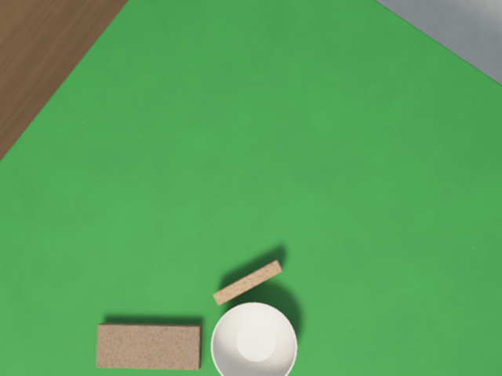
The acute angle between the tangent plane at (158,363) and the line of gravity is 89°.
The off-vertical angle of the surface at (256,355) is 90°.
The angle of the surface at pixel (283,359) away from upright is 38°.
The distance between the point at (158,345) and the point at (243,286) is 0.11 m.
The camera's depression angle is 82°.
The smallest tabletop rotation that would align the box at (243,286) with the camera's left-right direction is 28°.
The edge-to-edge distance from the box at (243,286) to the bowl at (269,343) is 0.01 m.
